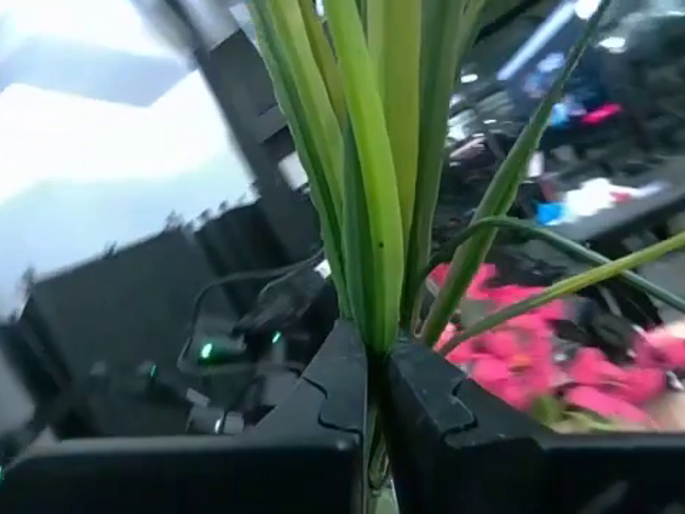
Is the spot at <223, 349> more than 30 centimeters from where the picture was taken? Reply YES or NO. Answer: YES
What's the depth of the spot at <189, 244> in this frame? No need to be exact. Answer in a sentence. Answer: I'd estimate 274 centimeters.
Judging from the image, how far is the spot at <189, 244> from the spot at <223, 349>? No need to be exact. Tell me briefly. Answer: ~231 centimeters
The spot at <390, 293> or the spot at <427, 473>: which one is farther away from the camera? Answer in a sentence. Answer: The spot at <390, 293> is further.
